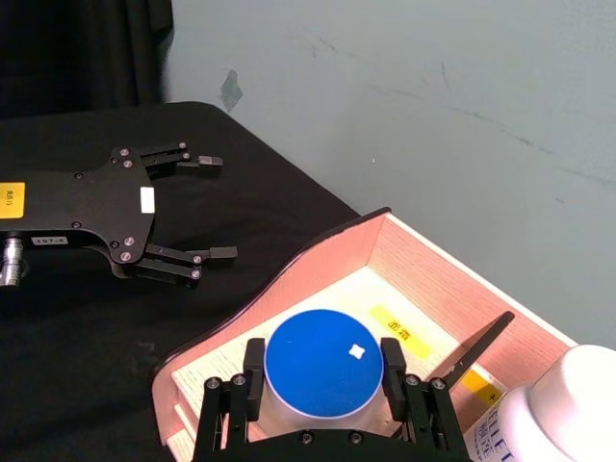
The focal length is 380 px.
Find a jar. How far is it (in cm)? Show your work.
Position in the image: (320, 363)
Edge pixels: (265, 371), (382, 371)
Size in pixels = 382 − 265 = 117 px
Actual size ≈ 4.5 cm
Distance = focal length × actual size / size in pixels = 380 × 4.5 / 117 = 14.6 cm
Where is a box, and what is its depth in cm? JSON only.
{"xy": [423, 279], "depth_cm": 27.5}
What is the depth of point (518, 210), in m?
0.370
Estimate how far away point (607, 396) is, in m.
0.122
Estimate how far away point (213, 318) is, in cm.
35.0
